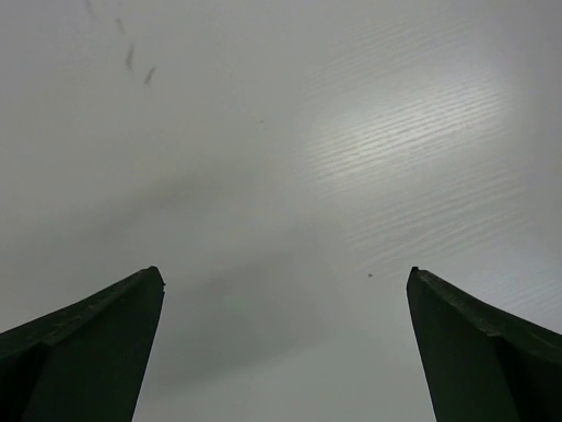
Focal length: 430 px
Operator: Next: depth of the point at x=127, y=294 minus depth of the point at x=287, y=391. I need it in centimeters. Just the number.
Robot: -18.0
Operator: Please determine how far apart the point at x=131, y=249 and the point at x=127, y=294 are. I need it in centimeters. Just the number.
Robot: 18.2
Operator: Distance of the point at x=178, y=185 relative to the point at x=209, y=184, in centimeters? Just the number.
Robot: 2.1
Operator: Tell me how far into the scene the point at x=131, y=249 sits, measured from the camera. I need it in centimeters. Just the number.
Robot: 29.6
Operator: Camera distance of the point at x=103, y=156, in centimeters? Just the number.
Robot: 29.1
